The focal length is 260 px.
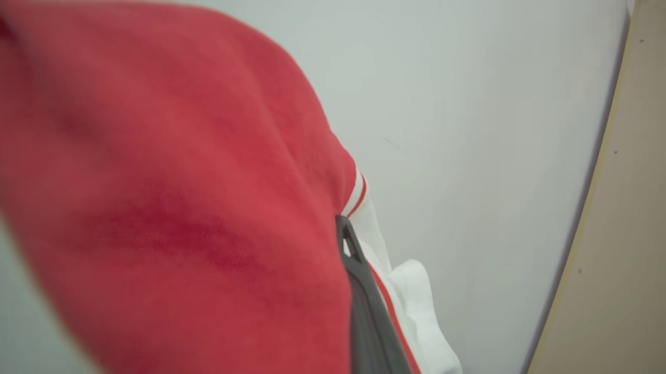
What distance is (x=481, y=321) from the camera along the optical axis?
57.5cm

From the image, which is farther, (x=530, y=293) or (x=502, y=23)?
(x=530, y=293)

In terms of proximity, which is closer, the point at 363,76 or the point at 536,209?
the point at 363,76

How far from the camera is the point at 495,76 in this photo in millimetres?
450

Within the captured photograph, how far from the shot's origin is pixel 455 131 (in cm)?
45.3

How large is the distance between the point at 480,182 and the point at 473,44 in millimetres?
245

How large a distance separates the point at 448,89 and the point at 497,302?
1.595 feet

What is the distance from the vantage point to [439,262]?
0.50 metres

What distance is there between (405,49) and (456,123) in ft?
0.52

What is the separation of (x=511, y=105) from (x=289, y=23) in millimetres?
423

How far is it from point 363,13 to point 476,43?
0.20 metres

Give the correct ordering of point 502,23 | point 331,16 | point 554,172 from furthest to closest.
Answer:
point 554,172 > point 502,23 > point 331,16

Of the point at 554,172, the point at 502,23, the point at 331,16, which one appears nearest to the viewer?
the point at 331,16

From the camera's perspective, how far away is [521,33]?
1.463 ft

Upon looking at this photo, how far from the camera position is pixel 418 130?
42.8cm

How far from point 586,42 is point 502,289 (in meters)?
0.54

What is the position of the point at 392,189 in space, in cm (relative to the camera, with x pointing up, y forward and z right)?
(3.0, 43.6, 10.1)

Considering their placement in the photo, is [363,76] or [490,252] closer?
[363,76]

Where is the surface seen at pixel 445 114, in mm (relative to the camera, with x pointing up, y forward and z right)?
(162, 438, 195)

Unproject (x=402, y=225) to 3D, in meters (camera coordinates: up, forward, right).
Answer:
(-0.033, 0.457, 0.125)

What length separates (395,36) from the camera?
1.239ft

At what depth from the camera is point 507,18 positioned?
43.1 cm

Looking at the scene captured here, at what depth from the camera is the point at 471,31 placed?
415 mm
